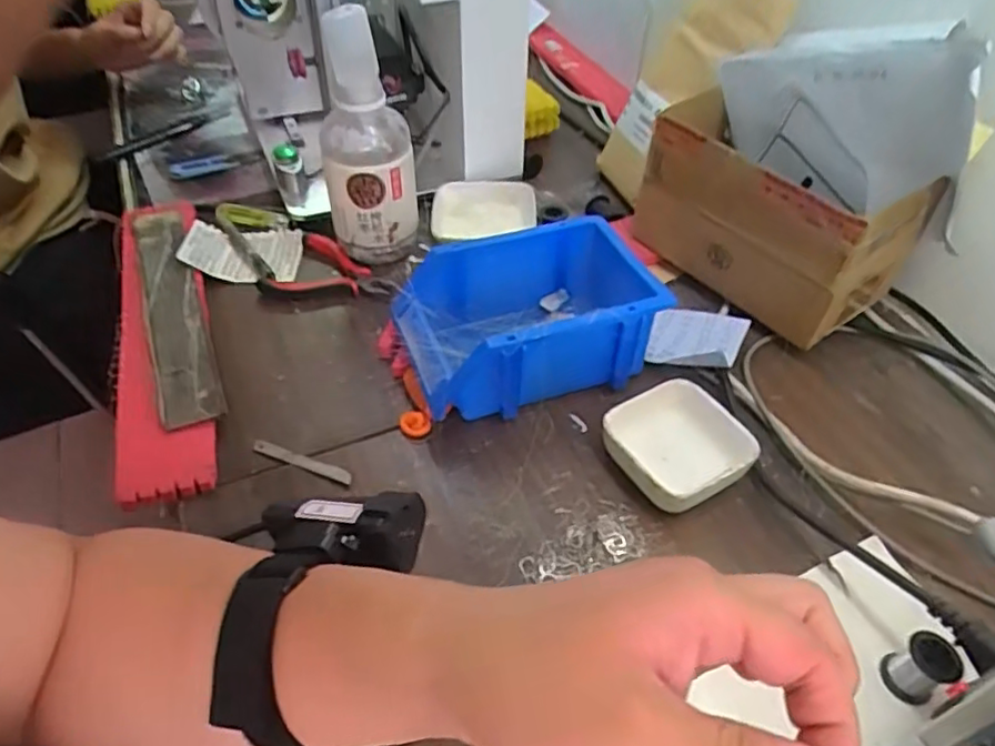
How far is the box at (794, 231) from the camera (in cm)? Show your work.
Edges: (648, 153), (910, 255)
Physical size ≈ 23.5 cm
Size in the image = √((910 - 648)² + (255 - 153)²) = 281 px
Focal length ≈ 680 px
Distance = focal length · physical size / size in the image = 680 · 23.5 / 281 = 56.9 cm
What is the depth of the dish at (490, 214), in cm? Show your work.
Edges: (431, 212), (536, 208)
Physical size ≈ 11.0 cm
Size in the image = √((536 - 431)² + (212 - 208)²) = 105 px
Distance = focal length · physical size / size in the image = 680 · 11.0 / 105 = 71.2 cm
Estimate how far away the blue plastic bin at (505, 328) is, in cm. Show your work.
Edges: (411, 363), (670, 291)
Physical size ≈ 20.6 cm
Size in the image = √((670 - 411)² + (363 - 291)²) = 269 px
Distance = focal length · physical size / size in the image = 680 · 20.6 / 269 = 52.1 cm
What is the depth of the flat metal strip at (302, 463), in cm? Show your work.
Edges: (253, 443), (352, 480)
Physical size ≈ 7.3 cm
Size in the image = √((352 - 253)² + (480 - 443)²) = 106 px
Distance = focal length · physical size / size in the image = 680 · 7.3 / 106 = 46.8 cm
